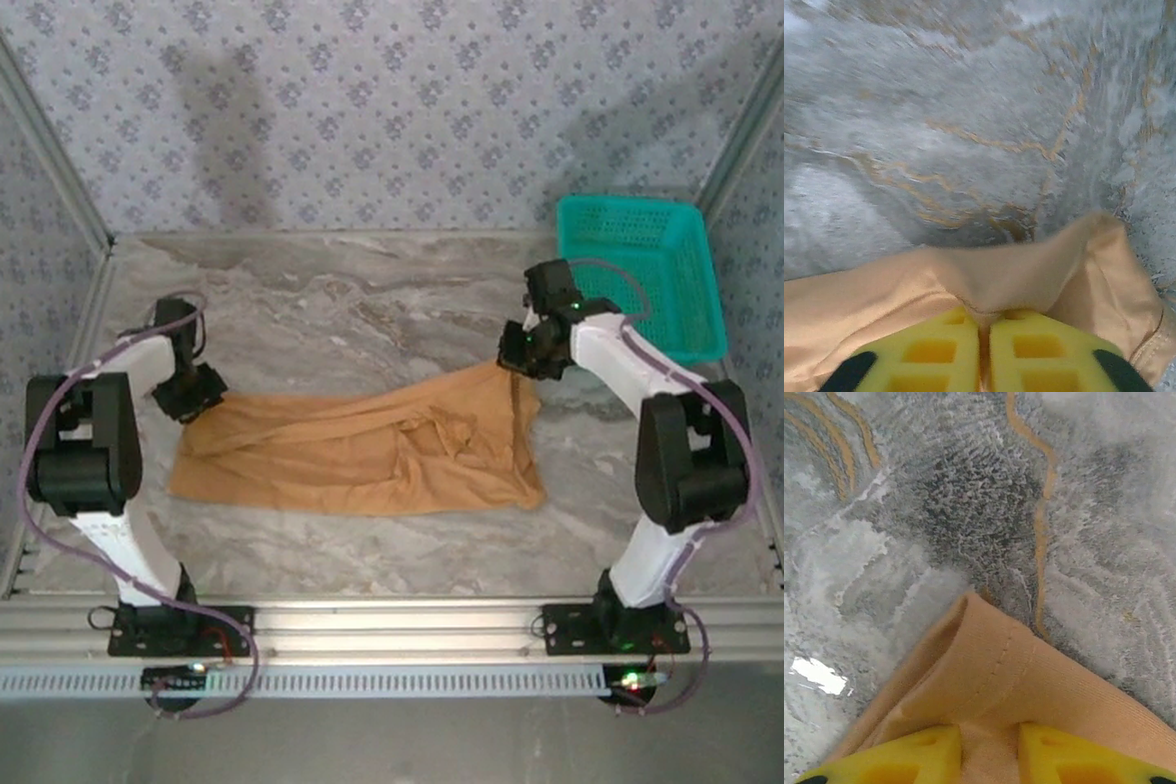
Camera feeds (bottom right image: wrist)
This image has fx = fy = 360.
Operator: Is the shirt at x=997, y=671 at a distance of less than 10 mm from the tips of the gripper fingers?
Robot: no
